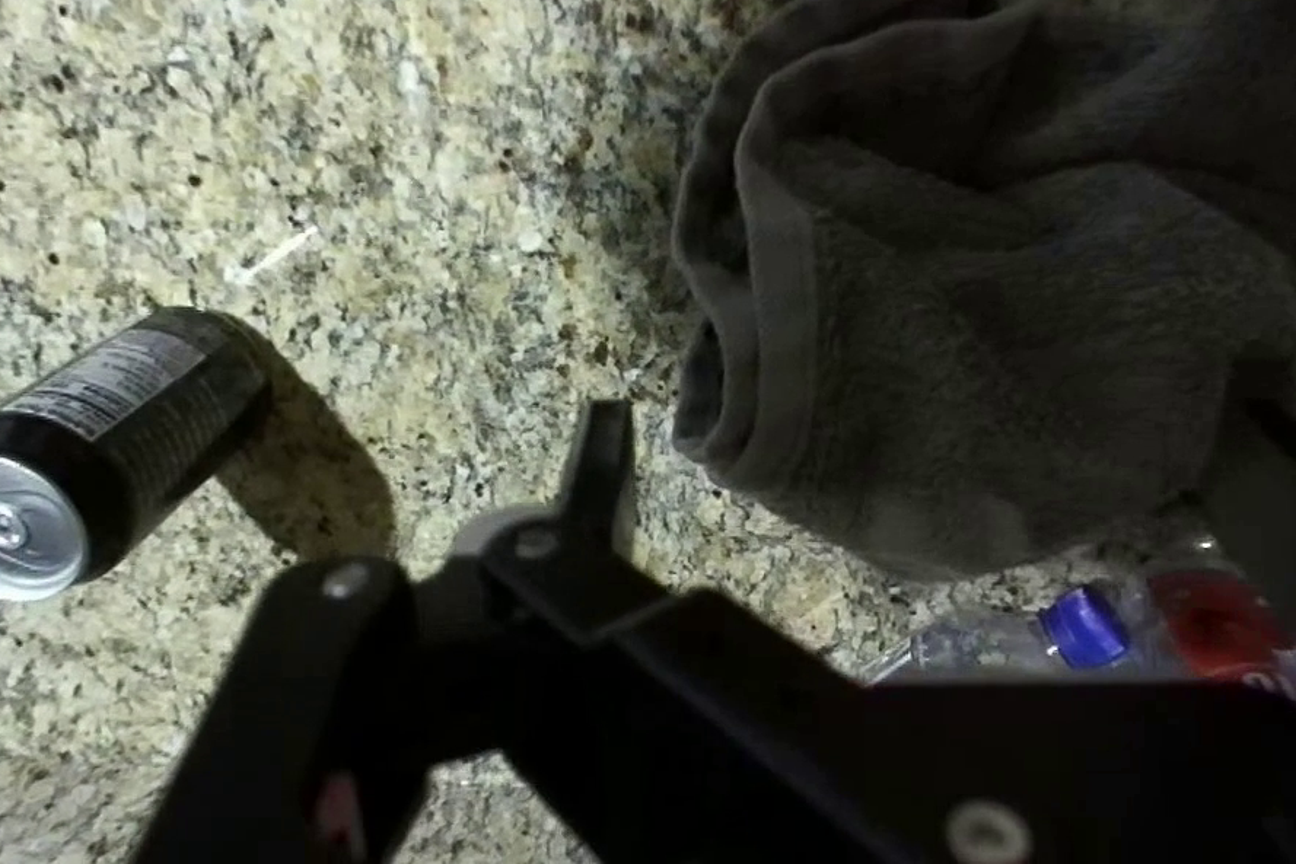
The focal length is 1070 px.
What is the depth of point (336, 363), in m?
0.447
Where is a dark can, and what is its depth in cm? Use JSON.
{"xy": [92, 458], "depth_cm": 34.3}
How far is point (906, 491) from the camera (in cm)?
32.8
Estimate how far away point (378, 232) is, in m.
0.423
